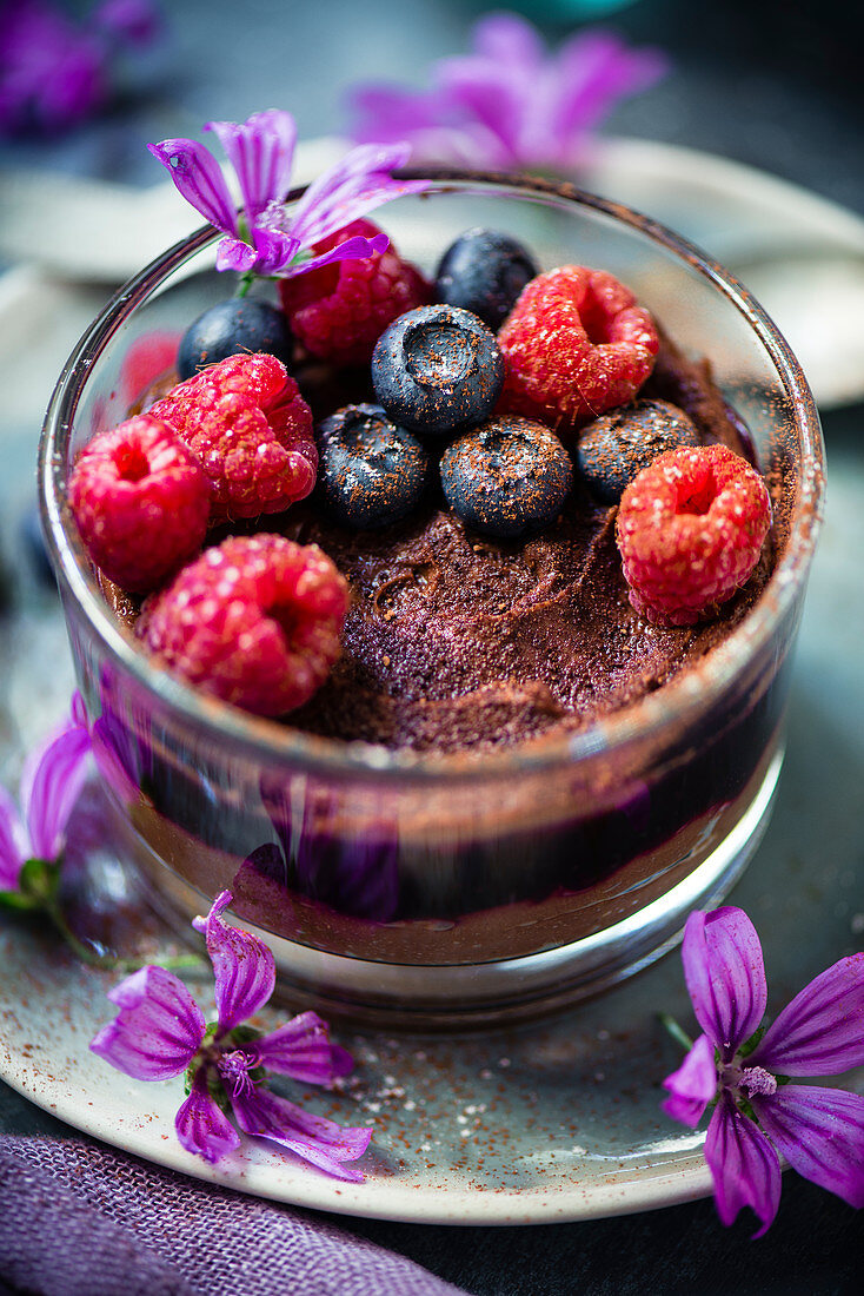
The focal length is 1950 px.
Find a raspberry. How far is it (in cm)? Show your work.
Location: (250, 622)
Edges: (137, 633), (346, 609)
Size in pixels = sqrt((346 - 137)^2 + (633 - 609)^2) = 210 px
Actual size ≈ 2.1 cm
Distance = focal length * actual size / size in pixels = 1950 * 2.1 / 210 = 19.5 cm
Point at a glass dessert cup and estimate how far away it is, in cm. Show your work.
Location: (467, 820)
Edges: (332, 1009), (643, 218)
Size in pixels = sqrt((643 - 332)^2 + (1009 - 218)^2) = 850 px
Actual size ≈ 9.0 cm
Distance = focal length * actual size / size in pixels = 1950 * 9.0 / 850 = 20.6 cm
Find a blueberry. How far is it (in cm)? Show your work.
Location: (437, 370)
Edges: (372, 374), (503, 364)
Size in pixels = sqrt((503 - 372)^2 + (374 - 364)^2) = 131 px
Actual size ≈ 1.4 cm
Distance = focal length * actual size / size in pixels = 1950 * 1.4 / 131 = 20.8 cm
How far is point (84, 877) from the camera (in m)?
0.237
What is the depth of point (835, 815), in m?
0.241
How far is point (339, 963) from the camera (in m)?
0.217
